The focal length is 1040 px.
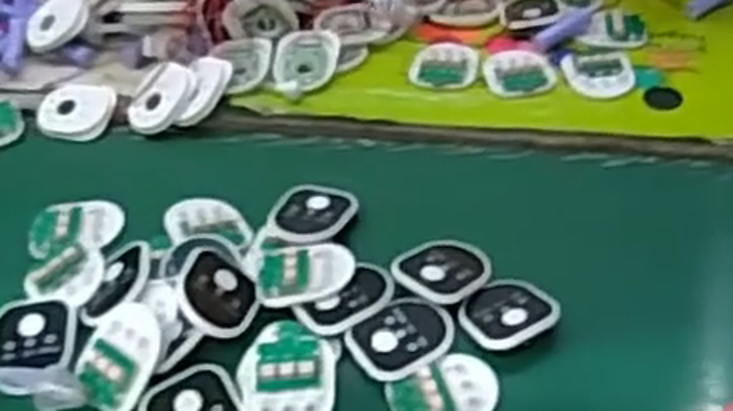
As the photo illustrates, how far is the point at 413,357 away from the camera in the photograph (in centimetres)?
58.9

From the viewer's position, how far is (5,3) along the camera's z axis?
918 mm

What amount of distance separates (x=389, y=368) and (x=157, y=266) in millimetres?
163

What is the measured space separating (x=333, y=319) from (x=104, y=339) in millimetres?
129

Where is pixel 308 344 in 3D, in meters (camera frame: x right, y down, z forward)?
(-0.032, 0.077, 0.598)

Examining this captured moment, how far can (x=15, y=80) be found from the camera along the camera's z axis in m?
0.846

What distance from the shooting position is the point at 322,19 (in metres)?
0.835

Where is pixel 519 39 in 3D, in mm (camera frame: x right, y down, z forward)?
(122, -133, 817)

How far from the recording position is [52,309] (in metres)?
0.644

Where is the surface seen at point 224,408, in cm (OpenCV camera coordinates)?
(-7.6, 10.9, 57.9)

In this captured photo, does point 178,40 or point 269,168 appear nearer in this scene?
point 269,168

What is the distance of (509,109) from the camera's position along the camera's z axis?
0.747m

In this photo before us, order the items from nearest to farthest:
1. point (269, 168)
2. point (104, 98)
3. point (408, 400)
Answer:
point (408, 400) < point (269, 168) < point (104, 98)

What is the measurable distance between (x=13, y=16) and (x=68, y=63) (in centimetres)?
8.6

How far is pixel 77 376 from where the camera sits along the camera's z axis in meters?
0.606

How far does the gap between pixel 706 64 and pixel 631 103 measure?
0.273 feet

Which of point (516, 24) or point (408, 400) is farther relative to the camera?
point (516, 24)

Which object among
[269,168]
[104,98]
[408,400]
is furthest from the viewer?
[104,98]

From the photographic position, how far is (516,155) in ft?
2.401

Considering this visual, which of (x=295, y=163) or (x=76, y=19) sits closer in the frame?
(x=295, y=163)

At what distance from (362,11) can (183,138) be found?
178 millimetres

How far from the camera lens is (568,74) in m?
0.768

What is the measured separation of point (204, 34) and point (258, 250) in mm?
239
